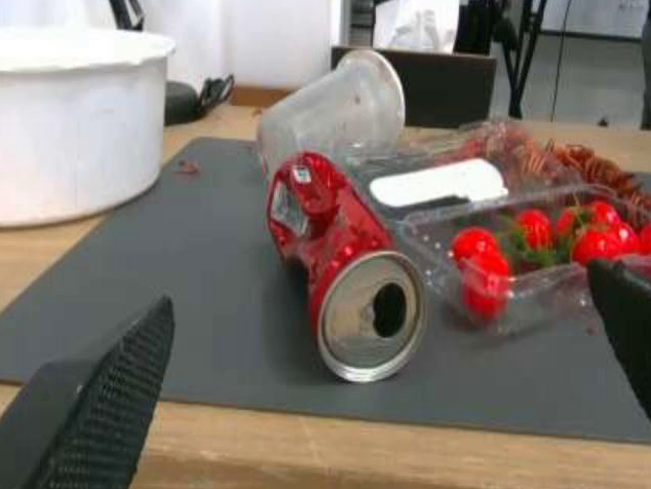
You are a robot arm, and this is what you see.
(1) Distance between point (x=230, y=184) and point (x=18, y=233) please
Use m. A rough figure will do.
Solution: 0.17 metres.
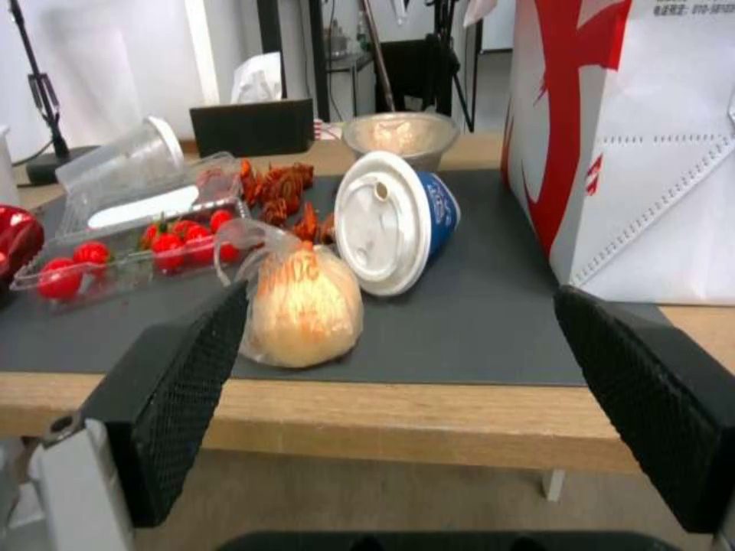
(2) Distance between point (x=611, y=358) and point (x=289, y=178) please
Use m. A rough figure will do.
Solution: 0.46 metres.
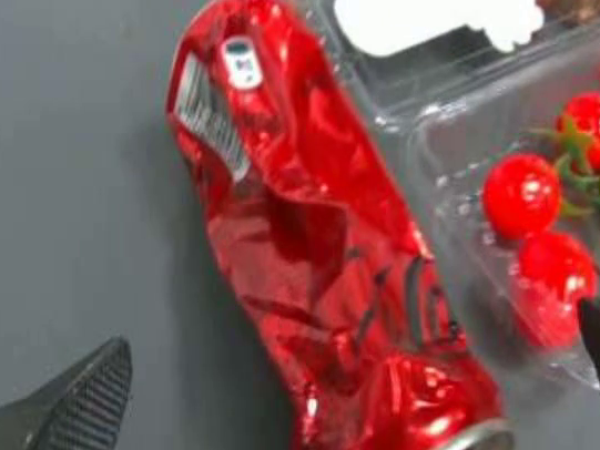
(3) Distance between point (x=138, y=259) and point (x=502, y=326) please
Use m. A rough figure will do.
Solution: 0.13 metres.
